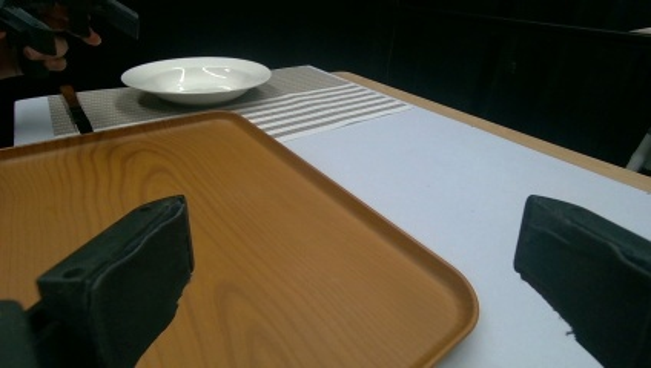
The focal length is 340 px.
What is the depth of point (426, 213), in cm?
29.3
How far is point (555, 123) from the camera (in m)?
1.179
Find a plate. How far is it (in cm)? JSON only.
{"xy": [195, 75], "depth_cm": 56.1}
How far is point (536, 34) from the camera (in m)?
1.131
